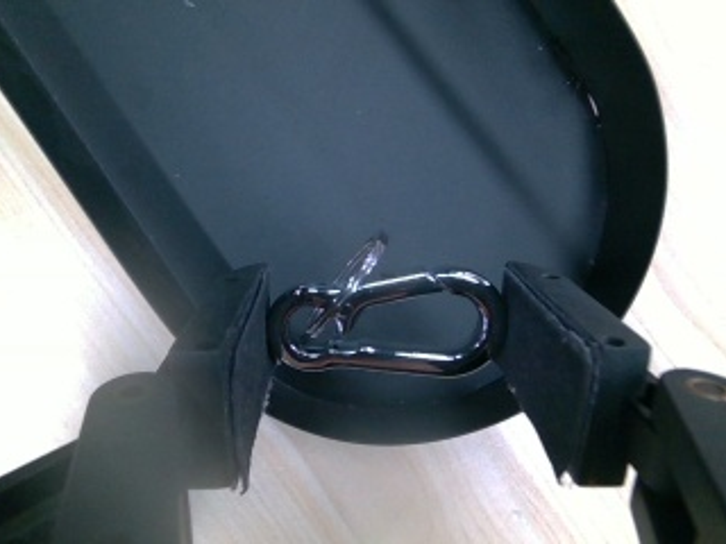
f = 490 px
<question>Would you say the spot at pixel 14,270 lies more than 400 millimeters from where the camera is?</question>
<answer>no</answer>
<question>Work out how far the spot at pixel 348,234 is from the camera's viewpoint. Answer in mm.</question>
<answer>166 millimeters</answer>
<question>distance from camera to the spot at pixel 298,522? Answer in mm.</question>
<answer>166 millimeters</answer>
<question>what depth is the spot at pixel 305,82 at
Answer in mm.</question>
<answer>163 millimeters</answer>
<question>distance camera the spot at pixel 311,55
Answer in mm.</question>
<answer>163 millimeters</answer>
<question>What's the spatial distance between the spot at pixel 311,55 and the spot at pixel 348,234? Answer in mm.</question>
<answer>61 millimeters</answer>
